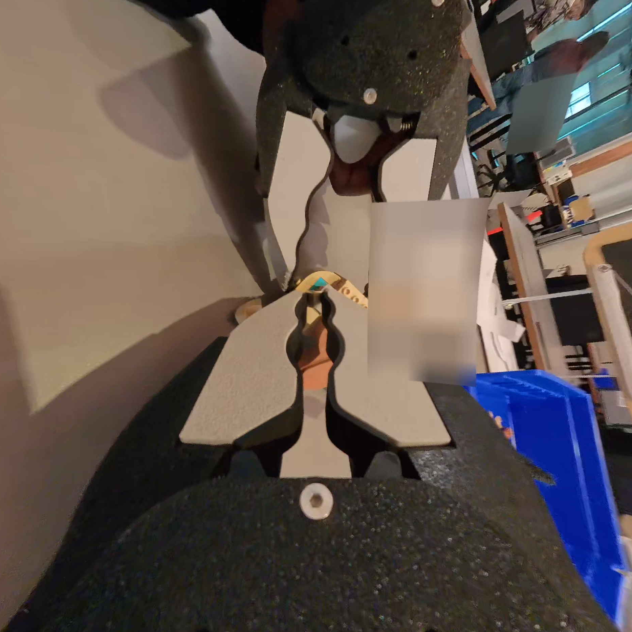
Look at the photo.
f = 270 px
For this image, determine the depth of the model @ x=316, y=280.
About 16.6 cm
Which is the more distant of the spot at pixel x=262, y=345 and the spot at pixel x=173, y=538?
The spot at pixel x=262, y=345
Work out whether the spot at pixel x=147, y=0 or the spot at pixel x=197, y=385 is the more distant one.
The spot at pixel x=147, y=0
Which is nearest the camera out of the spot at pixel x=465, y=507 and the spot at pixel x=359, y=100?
The spot at pixel x=465, y=507
